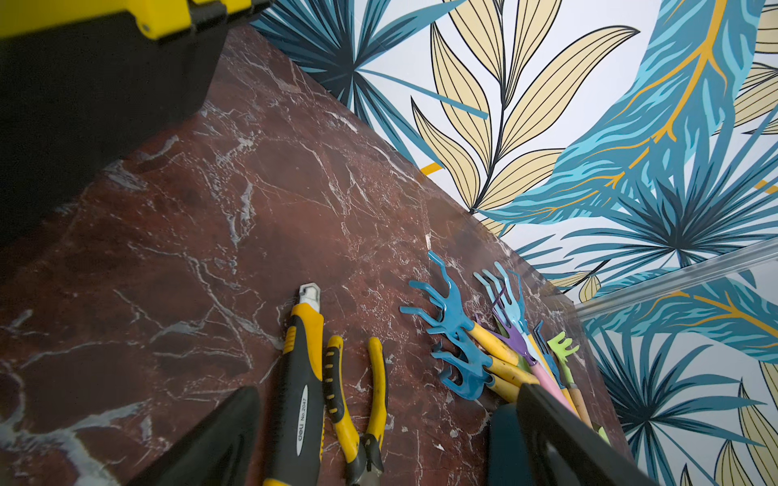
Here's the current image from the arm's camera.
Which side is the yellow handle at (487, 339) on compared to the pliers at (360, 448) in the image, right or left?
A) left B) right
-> B)
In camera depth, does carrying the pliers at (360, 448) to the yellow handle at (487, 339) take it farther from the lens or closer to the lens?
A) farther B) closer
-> A)
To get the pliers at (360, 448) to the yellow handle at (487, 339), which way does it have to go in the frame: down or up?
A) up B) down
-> A)
